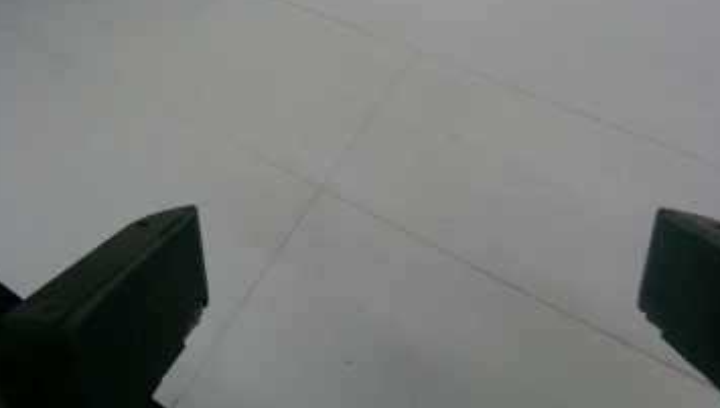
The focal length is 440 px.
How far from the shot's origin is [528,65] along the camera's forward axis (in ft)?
0.727

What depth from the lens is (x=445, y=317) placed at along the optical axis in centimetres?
17.7

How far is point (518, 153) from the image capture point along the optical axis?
0.202m

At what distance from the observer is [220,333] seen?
186mm

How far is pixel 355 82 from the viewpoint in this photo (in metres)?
0.230

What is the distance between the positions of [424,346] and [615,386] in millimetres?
72

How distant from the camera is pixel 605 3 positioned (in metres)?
0.232

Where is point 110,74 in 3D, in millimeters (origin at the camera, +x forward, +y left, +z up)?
(253, 140, 73)

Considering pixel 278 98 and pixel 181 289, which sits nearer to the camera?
pixel 181 289

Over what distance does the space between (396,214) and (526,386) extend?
8.6cm

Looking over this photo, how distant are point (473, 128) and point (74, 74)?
225 mm

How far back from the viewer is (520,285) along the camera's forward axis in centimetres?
17.8

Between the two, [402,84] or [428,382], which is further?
[402,84]

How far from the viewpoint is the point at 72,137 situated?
238 millimetres

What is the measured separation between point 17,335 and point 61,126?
22.4cm

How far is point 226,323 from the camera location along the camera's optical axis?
0.615ft

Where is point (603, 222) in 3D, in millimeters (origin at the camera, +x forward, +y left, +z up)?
(184, -105, -8)

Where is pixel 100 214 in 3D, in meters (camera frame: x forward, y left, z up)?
(0.216, 0.124, -0.005)

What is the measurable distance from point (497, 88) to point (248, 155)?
12.9cm

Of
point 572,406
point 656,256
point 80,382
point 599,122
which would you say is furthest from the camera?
point 599,122

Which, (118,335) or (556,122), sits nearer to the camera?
(118,335)

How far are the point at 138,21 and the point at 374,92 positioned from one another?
15.5 cm

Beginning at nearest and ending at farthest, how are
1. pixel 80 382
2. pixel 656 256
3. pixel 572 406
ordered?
pixel 80 382 → pixel 656 256 → pixel 572 406
